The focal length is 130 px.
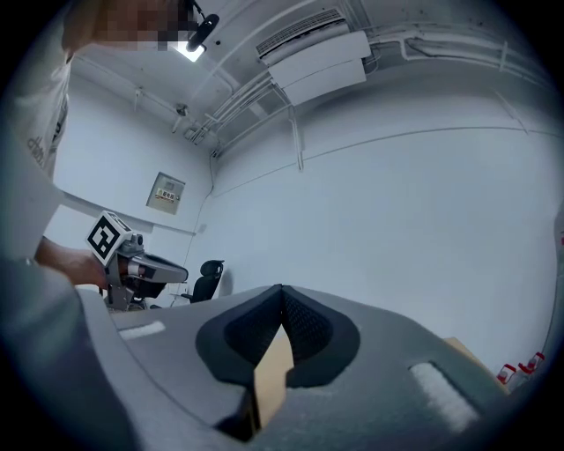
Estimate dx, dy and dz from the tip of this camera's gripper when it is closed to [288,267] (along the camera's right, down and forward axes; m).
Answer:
(0.061, 0.274, 0.865)

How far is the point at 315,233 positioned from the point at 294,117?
1.355 metres

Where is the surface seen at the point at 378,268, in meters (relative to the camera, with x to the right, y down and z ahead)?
(0.543, 0.248, 0.630)

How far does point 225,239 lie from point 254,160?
1060 millimetres

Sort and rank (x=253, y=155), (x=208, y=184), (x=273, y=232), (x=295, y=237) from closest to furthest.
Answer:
(x=295, y=237), (x=273, y=232), (x=253, y=155), (x=208, y=184)

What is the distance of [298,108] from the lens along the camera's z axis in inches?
56.67

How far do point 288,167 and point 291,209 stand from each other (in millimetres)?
447

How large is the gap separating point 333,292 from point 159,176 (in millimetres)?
2536

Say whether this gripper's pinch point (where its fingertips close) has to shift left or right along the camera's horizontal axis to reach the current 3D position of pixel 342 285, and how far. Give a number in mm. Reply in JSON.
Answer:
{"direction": "right", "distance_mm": 375}

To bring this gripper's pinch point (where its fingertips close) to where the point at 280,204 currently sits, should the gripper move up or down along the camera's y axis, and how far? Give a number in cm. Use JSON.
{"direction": "up", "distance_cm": 22.4}

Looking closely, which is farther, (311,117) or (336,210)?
(311,117)

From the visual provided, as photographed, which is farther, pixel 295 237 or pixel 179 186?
pixel 179 186

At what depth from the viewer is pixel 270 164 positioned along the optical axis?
4.597ft

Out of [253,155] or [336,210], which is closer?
[336,210]

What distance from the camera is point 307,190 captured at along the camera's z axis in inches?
41.43

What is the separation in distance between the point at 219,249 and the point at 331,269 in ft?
4.374

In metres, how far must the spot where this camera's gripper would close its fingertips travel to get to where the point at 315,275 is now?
0.822

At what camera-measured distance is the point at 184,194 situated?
5.922ft

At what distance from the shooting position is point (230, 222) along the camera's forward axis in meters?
1.553

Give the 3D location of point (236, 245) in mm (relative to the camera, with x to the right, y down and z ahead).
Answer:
(-480, 230, 1381)

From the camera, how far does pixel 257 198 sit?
1.375m

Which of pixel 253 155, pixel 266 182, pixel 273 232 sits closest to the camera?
pixel 273 232

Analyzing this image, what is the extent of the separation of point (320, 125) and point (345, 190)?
2.728 ft

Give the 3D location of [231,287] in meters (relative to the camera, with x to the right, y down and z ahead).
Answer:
(-0.529, 0.675, 1.285)

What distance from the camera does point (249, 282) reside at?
115.5 centimetres

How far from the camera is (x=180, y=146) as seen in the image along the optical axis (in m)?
1.735

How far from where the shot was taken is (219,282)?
1426 millimetres
